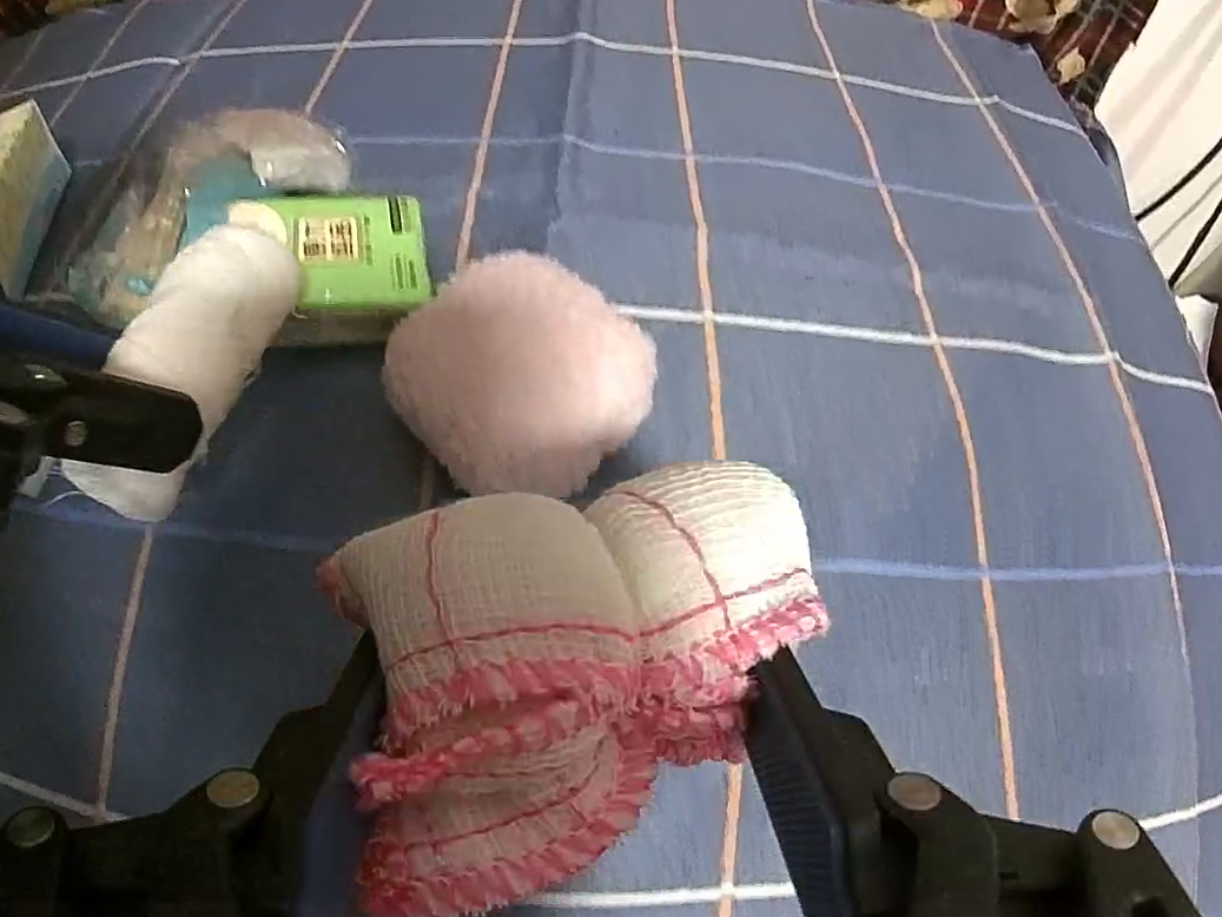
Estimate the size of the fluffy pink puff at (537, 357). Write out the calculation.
Actual size ≈ 6.7 cm
Edges: (440, 460), (599, 293)
Apparent size = √((599 − 440)² + (460 − 293)²) = 231 px
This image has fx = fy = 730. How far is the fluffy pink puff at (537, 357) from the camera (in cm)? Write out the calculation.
Depth = focal length × actual size ÷ apparent size = 730 × 6.7 ÷ 231 = 21.2 cm
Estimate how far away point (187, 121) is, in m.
0.30
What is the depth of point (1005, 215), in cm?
29.0
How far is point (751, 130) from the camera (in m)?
0.30
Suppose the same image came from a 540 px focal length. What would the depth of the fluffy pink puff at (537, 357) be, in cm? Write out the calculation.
Depth = focal length × actual size ÷ apparent size = 540 × 6.7 ÷ 231 = 15.7 cm
